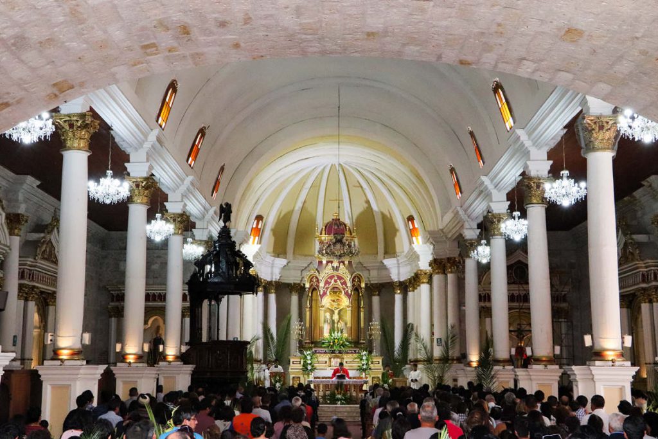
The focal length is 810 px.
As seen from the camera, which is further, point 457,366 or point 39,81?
point 457,366

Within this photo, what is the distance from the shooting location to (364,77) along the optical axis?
74.7 ft

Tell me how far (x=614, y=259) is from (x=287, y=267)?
23194mm

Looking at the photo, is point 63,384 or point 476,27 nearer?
point 476,27

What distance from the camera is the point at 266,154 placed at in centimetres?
2661

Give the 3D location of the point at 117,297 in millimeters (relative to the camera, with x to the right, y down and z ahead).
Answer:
(-6994, 2597, 26703)

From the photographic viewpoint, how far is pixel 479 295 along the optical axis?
2697 cm

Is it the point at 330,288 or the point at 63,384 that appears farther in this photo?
the point at 330,288

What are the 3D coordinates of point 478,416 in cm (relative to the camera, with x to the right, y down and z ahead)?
(143, 188, 769)

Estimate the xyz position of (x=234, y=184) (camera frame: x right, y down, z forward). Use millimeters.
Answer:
(-3028, -1137, 25922)

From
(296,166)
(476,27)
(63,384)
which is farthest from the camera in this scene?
(296,166)

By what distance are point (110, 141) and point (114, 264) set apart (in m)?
11.7

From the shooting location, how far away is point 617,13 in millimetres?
6449

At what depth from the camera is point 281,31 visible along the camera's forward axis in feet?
24.3

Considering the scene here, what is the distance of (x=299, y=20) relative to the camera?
283 inches

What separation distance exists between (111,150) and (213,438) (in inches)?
455

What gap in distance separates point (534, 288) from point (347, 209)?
18.3 metres

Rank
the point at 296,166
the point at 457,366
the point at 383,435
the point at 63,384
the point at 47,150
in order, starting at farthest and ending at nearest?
the point at 296,166
the point at 457,366
the point at 47,150
the point at 63,384
the point at 383,435

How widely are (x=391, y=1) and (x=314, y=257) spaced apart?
92.2 ft

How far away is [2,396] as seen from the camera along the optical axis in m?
15.2

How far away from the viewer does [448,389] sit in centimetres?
1517

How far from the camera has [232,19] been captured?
7.09 meters

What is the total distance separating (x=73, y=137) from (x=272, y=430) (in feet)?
20.9
